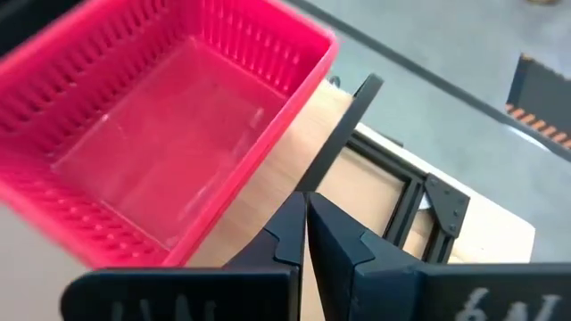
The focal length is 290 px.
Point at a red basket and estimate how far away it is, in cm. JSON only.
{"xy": [157, 89], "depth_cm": 36.1}
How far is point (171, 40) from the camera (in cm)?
36.9
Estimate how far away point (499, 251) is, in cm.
36.7
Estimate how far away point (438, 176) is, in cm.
38.2
